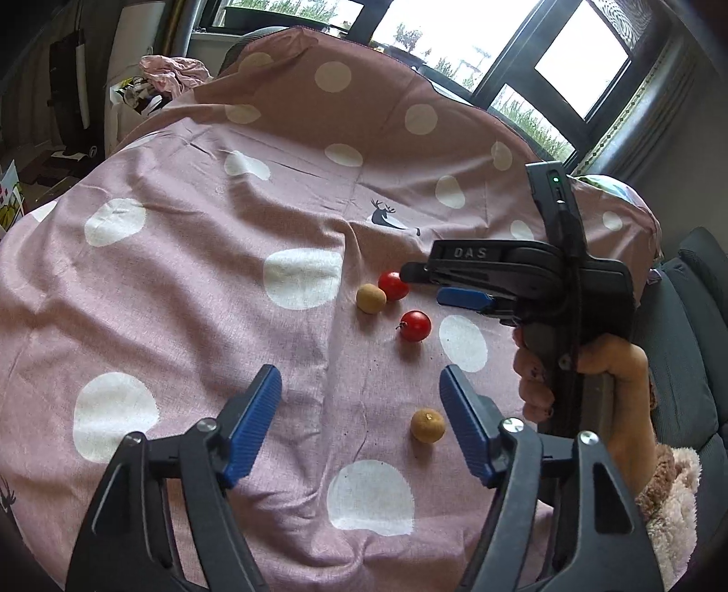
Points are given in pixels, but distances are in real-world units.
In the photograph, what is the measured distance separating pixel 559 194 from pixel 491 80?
1.164 meters

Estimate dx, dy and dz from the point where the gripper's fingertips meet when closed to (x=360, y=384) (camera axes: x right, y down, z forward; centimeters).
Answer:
(-0.3, 3.1, 7.5)

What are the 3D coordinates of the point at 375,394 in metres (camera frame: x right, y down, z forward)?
(0.008, 0.073, 0.205)

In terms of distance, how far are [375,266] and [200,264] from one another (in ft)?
0.550

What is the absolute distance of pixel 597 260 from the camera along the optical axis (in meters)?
0.102

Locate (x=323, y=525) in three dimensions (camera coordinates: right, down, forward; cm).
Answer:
(-2.4, 13.0, 12.0)

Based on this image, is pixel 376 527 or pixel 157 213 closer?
pixel 376 527

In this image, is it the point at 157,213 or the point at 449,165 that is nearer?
the point at 157,213

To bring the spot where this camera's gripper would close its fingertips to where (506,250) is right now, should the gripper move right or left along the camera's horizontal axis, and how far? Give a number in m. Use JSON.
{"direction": "right", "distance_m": 0.073}

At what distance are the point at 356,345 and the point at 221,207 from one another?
190 mm

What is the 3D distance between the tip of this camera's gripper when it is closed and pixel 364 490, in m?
0.095

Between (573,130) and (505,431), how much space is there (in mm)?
1578

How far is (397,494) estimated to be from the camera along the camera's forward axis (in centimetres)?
16.0

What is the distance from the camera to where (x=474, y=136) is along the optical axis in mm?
475

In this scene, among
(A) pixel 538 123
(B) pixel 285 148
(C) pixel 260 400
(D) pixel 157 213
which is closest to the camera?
(C) pixel 260 400

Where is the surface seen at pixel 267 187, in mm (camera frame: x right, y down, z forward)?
(-108, -123, 281)

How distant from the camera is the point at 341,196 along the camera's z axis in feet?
1.141

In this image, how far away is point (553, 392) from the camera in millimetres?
124

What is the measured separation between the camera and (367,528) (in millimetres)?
134

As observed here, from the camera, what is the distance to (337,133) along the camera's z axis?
1.419 feet

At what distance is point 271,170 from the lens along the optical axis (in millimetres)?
320

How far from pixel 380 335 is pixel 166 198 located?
24.4 cm

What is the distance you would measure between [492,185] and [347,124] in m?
0.310

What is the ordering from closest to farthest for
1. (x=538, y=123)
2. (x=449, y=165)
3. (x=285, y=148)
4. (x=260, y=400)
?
1. (x=260, y=400)
2. (x=285, y=148)
3. (x=449, y=165)
4. (x=538, y=123)

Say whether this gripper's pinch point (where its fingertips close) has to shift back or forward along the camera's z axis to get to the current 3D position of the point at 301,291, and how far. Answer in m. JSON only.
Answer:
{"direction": "forward", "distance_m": 0.076}

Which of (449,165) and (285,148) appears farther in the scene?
(449,165)

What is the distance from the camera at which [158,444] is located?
61mm
